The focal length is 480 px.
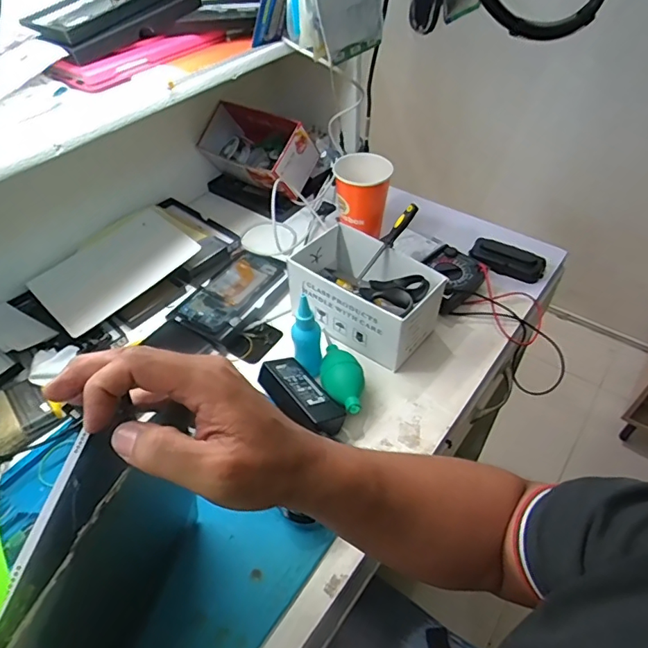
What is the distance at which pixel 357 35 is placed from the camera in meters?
0.510

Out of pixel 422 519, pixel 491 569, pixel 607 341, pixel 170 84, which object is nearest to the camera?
pixel 422 519

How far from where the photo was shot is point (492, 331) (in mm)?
648

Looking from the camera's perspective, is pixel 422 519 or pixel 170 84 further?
pixel 170 84

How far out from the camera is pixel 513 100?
1008 mm

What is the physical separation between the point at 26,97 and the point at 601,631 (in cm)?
66.6

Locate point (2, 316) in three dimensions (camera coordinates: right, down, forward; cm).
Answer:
(-43.7, -1.0, 65.9)

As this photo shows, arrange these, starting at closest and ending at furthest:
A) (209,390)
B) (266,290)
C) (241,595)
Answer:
1. (209,390)
2. (241,595)
3. (266,290)

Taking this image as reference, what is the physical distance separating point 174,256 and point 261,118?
0.954ft

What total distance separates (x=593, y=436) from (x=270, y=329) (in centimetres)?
113.4

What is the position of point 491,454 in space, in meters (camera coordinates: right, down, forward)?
(0.493, 0.383, 1.425)

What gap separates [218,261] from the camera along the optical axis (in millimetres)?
740

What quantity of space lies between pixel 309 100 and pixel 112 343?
0.554 metres

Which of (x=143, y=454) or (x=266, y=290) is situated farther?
(x=266, y=290)

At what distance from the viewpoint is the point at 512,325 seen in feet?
2.157

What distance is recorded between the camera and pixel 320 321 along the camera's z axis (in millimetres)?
645

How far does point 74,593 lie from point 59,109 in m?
0.471

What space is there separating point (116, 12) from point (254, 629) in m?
0.662

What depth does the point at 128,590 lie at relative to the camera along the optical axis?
17.04 inches

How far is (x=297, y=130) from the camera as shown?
770 mm

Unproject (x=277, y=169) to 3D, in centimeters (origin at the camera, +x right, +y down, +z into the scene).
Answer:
(-7.5, -24.9, 78.1)

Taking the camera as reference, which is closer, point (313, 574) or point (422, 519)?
point (422, 519)

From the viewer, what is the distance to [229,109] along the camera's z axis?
86.0 centimetres
